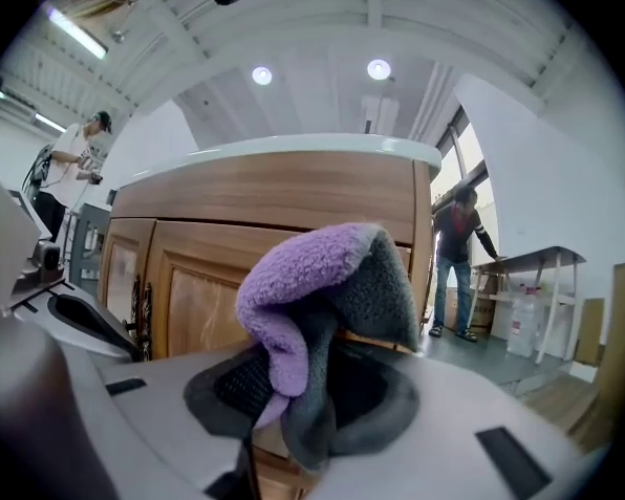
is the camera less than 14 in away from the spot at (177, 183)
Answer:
yes
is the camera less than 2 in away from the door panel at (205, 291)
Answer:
no
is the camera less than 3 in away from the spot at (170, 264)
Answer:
no
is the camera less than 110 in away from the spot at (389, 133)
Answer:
no
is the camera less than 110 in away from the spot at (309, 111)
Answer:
no
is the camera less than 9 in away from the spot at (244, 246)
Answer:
yes
